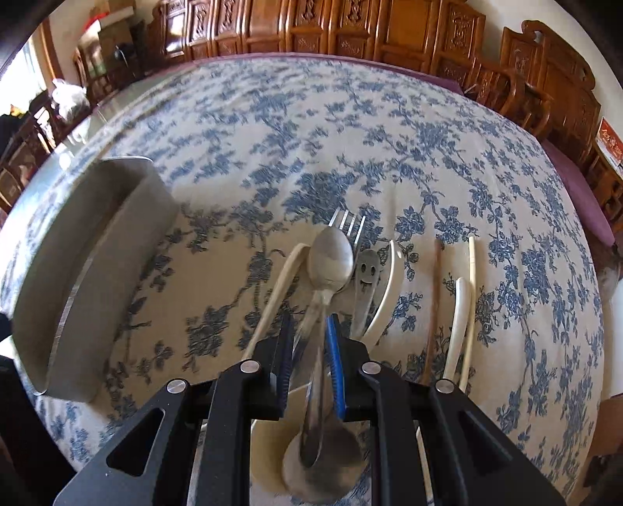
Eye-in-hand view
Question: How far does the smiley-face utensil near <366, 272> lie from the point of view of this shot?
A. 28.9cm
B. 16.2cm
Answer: B

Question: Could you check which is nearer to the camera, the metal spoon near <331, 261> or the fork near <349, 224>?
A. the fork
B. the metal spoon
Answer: B

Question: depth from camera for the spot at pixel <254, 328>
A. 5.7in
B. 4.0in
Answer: A

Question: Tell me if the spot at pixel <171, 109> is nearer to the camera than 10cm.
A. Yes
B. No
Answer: B

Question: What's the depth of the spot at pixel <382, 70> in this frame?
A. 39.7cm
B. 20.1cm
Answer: A

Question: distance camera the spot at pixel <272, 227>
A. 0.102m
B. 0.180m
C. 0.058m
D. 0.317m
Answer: B

